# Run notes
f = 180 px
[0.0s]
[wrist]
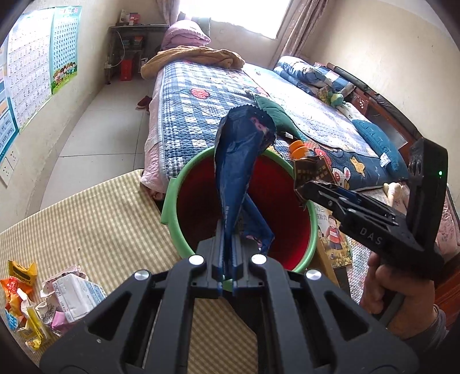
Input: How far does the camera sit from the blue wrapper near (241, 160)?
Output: Maybe 0.11 meters.
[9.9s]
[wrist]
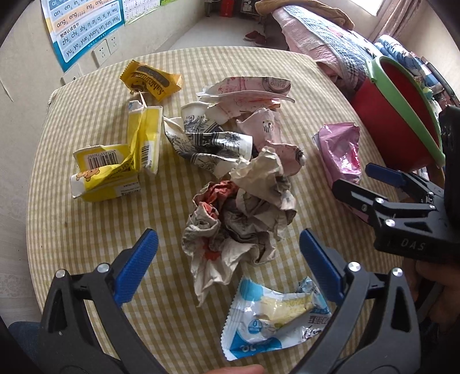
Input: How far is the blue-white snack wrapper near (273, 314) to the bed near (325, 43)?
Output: Estimated: 0.55 meters.
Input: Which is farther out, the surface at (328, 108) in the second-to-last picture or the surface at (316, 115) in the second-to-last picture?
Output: I think the surface at (328, 108) in the second-to-last picture.
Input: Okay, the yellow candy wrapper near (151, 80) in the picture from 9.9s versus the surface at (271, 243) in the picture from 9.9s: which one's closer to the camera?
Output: The surface at (271, 243) in the picture from 9.9s is closer.
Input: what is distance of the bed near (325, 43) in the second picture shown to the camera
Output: About 0.31 meters from the camera.
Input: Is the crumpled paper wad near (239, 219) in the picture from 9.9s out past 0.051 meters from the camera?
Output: Yes.
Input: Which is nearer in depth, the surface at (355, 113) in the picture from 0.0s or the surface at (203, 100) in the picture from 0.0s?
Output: Should be the surface at (203, 100) in the picture from 0.0s.
